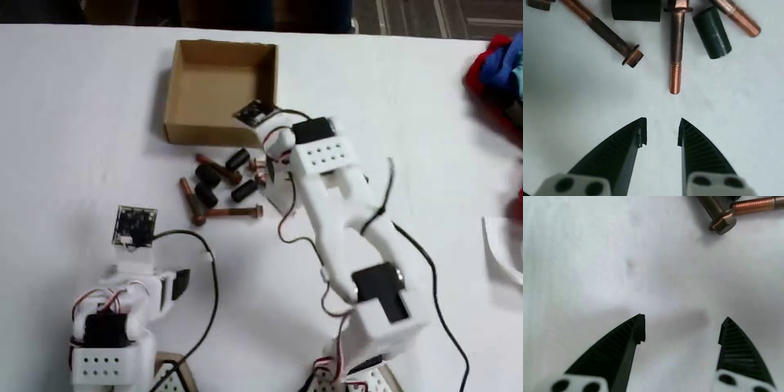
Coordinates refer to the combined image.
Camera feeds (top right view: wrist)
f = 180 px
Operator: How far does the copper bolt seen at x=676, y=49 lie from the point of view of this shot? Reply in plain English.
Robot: Seen from the camera, the copper bolt seen at x=676, y=49 lies at a depth of 5.6 inches.
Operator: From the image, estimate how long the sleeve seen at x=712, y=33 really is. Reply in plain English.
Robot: The length of the sleeve seen at x=712, y=33 is about 1.4 inches.
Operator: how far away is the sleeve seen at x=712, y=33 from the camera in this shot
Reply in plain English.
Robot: Judging by eye, the sleeve seen at x=712, y=33 is 5.4 inches from the camera.
